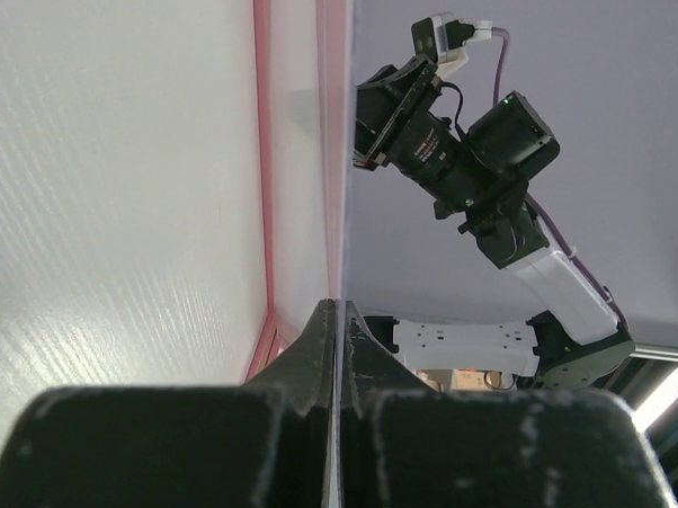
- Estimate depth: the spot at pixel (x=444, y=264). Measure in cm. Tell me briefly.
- 93.0 cm or so.
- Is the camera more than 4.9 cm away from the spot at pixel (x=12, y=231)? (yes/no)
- yes
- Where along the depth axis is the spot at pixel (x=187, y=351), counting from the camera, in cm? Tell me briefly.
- The spot at pixel (x=187, y=351) sits about 24.0 cm away.
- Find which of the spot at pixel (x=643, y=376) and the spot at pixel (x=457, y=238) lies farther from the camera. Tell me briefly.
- The more distant is the spot at pixel (x=643, y=376).
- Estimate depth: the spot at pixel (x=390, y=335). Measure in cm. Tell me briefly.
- 63.7 cm or so.
